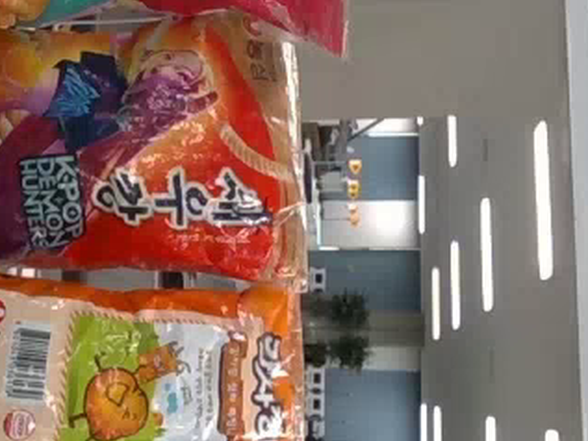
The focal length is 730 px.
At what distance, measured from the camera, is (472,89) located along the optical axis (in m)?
2.209

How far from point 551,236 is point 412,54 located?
4.116m

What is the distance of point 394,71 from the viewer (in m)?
2.099

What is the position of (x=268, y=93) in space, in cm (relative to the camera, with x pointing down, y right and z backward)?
(-7.0, -1.5, -41.0)

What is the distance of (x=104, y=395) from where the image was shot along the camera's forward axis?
1.110ft

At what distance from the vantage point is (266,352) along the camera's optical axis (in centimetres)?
39.9

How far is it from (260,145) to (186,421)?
5.97 inches

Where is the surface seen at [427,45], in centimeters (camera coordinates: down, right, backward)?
(-44.9, 33.7, -194.6)

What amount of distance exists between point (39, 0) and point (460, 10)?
1566 mm

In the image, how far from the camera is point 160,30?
402mm

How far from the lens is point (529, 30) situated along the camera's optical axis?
187.0 cm

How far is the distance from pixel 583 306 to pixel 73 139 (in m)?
0.302

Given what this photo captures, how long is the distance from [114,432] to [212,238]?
0.365ft

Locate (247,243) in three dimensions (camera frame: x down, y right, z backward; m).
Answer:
(0.013, -0.025, -0.390)

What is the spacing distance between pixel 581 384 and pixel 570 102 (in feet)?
0.553

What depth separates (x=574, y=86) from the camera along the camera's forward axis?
46.4 cm

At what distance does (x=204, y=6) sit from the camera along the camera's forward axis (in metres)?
0.361

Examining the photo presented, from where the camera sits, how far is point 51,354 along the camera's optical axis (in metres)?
0.328
